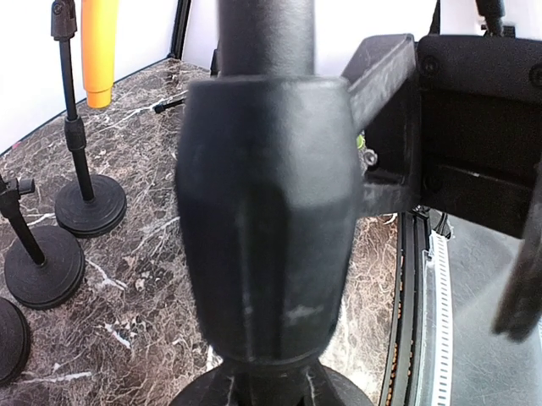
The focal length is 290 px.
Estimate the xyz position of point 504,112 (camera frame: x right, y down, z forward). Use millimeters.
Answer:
(82, -31, 72)

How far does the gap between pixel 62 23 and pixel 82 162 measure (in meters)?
0.171

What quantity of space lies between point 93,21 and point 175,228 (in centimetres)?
27.9

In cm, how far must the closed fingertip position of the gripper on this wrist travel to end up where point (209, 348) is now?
23.3

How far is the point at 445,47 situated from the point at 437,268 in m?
0.495

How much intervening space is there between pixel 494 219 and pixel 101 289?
362mm

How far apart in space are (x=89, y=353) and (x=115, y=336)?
0.037 metres

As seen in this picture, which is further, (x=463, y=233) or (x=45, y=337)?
(x=463, y=233)

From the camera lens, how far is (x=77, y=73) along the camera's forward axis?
494 mm

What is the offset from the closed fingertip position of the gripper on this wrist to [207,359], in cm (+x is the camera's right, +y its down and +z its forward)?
(-6.3, 11.4, 18.9)

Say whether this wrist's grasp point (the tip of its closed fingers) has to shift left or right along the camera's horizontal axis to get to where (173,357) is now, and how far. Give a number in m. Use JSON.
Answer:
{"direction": "left", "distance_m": 0.100}

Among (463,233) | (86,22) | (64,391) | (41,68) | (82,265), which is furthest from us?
(463,233)

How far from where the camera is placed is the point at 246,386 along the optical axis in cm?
6.3

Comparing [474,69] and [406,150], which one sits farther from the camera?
[406,150]

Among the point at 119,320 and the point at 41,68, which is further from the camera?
the point at 41,68

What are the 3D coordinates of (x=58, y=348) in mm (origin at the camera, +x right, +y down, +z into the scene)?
(-223, 157, 233)

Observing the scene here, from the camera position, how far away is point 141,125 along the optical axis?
515 millimetres

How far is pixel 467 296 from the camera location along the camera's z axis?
0.433 meters

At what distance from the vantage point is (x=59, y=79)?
1.499 feet

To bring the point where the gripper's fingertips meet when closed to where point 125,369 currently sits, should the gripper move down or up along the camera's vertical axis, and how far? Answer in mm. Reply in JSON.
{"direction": "down", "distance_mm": 119}

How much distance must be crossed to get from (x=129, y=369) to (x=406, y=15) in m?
0.863

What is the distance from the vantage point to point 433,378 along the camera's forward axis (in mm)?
314

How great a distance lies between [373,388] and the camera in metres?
0.295

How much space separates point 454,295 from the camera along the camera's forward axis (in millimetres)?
427

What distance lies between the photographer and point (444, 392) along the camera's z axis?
30.0 cm

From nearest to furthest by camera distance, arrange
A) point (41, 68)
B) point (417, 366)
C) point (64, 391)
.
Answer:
point (64, 391), point (417, 366), point (41, 68)

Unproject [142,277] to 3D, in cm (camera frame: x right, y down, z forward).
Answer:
(-14.7, 8.9, 32.4)
